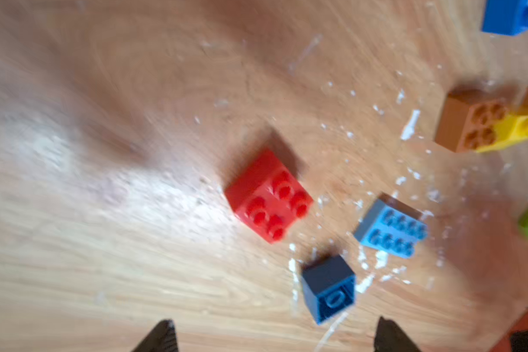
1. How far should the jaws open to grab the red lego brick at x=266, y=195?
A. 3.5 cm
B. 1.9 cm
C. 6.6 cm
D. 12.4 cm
A. 3.5 cm
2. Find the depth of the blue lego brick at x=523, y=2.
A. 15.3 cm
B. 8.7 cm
A. 15.3 cm
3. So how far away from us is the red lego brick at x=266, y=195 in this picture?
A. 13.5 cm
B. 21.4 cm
A. 13.5 cm
